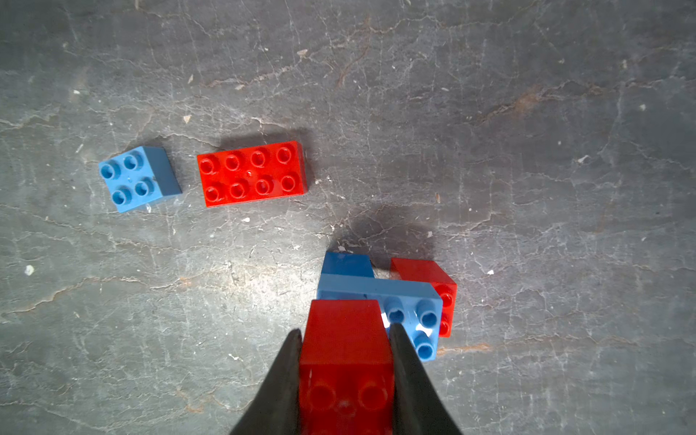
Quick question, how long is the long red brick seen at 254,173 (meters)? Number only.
0.066

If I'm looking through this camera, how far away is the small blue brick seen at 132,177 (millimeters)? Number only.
155

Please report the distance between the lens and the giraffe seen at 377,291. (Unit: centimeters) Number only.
12.7

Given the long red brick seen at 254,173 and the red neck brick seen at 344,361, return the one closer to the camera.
red neck brick

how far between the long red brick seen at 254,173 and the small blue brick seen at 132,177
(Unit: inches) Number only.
3.1

